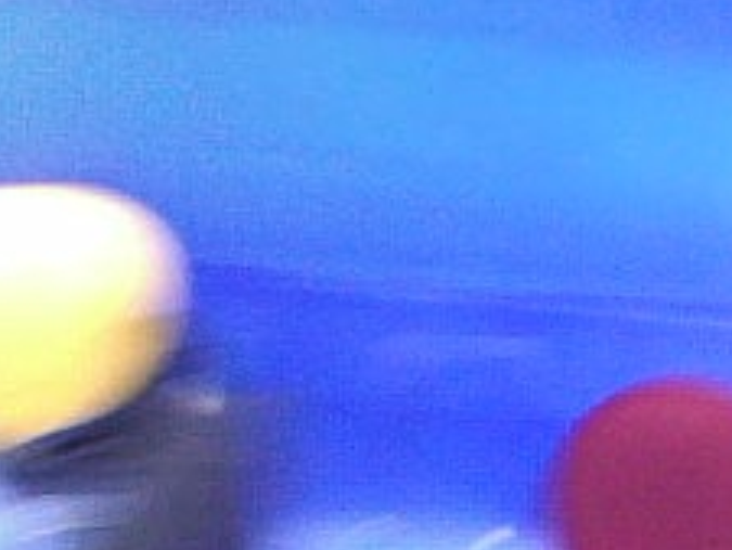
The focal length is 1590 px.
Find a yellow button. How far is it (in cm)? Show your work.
Position in the image: (1, 314)
Edge pixels: (4, 187), (4, 447)
Size in pixels = 447 - 187 = 260 px
Actual size: about 3.9 cm
Depth = focal length * actual size / size in pixels = 1590 * 3.9 / 260 = 23.9 cm
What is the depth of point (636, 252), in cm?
26.5
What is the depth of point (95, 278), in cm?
22.9
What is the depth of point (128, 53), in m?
0.227
